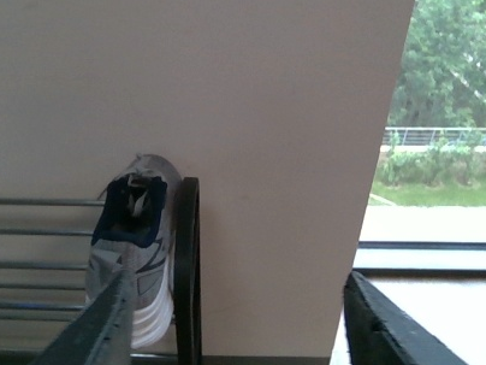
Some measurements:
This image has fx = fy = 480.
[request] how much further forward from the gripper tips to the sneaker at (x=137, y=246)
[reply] The sneaker at (x=137, y=246) is 0.239 m ahead.
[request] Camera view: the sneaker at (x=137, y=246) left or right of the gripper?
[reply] From what I can see, left.
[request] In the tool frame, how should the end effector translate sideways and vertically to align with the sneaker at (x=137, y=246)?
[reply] Move 0.060 m to the left and 0.177 m down.
